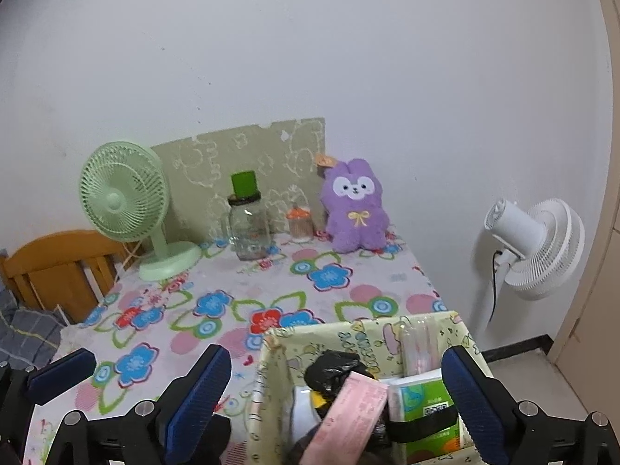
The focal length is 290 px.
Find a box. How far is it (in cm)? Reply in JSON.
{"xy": [290, 351], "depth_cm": 27.6}
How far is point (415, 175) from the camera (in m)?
0.69
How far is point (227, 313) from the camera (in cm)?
45.0
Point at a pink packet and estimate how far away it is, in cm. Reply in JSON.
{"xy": [336, 447], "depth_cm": 19.1}
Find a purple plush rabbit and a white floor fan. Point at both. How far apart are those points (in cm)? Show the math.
Purple plush rabbit: pixel (351, 190), depth ≈ 59.6 cm
White floor fan: pixel (542, 240), depth ≈ 57.7 cm
Gap in the image plane ≈ 49.3 cm
Depth gap = 59.6 - 57.7 = 1.9 cm
Distance = sqrt(gap in the image plane^2 + depth gap^2) = sqrt(49.3^2 + 1.9^2) = 49.3 cm
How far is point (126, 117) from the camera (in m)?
0.51
